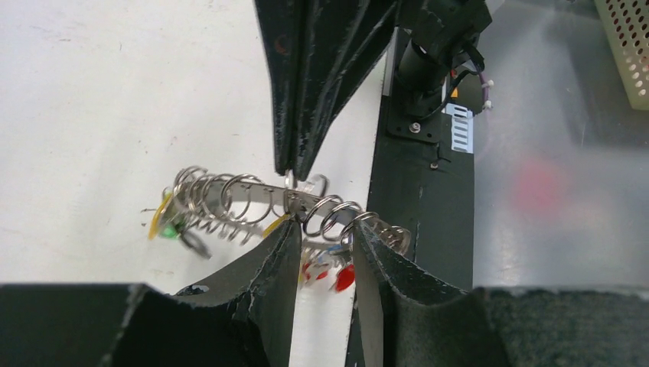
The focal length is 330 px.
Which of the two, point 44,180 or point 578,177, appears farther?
point 578,177

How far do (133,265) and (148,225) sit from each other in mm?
43

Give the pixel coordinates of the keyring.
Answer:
(253, 193)

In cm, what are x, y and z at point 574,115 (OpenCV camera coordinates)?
(35.4, -10.3, 47.2)

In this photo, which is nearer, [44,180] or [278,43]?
[278,43]

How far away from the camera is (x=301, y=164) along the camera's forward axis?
136 millimetres

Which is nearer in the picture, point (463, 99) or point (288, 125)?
point (288, 125)

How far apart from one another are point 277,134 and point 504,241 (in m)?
0.355

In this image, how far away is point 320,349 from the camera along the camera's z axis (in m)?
0.326

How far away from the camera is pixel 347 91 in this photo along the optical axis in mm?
142

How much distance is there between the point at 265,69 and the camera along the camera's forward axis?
425mm

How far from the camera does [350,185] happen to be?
0.386 m

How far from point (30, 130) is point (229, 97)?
221 millimetres

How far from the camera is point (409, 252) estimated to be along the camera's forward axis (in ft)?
1.210

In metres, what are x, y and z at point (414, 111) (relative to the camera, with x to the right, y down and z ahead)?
(0.107, -0.095, 0.416)

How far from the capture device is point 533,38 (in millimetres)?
517

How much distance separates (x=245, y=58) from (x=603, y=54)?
0.554 m

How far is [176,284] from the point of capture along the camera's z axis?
333 millimetres
